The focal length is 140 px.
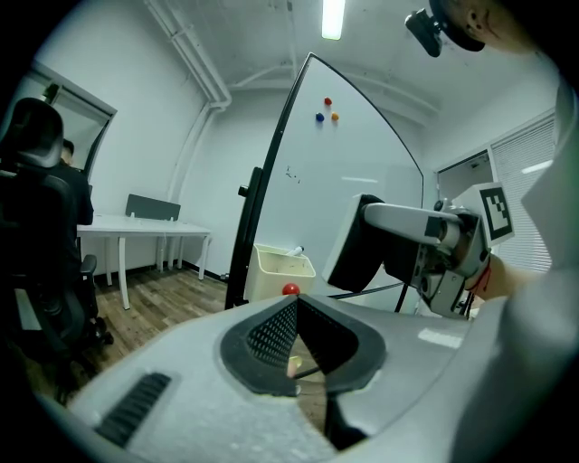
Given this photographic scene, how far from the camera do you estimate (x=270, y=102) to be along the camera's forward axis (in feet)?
6.046

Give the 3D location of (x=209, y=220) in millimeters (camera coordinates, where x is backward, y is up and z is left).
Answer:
(-1897, 138, 1268)

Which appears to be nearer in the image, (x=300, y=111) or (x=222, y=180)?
(x=300, y=111)

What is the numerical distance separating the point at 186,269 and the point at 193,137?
85.55 inches

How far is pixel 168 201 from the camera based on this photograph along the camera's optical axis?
1613 mm

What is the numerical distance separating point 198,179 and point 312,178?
7.580ft

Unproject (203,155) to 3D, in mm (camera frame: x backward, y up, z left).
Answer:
(-1896, 1232, 1502)

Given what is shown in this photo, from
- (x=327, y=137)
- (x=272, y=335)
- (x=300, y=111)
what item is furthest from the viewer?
(x=327, y=137)

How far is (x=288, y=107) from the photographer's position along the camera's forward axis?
300 mm

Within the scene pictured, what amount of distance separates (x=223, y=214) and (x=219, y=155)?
3.238 ft

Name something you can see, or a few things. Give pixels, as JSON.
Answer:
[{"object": "person", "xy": [82, 195]}, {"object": "box", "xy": [276, 271]}]

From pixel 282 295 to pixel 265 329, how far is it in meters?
0.177

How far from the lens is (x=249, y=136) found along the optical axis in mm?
1857

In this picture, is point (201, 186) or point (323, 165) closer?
point (323, 165)

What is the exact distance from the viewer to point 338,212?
40.9 centimetres

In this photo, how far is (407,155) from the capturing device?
0.665m

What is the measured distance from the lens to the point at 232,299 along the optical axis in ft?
0.941

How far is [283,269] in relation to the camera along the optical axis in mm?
289
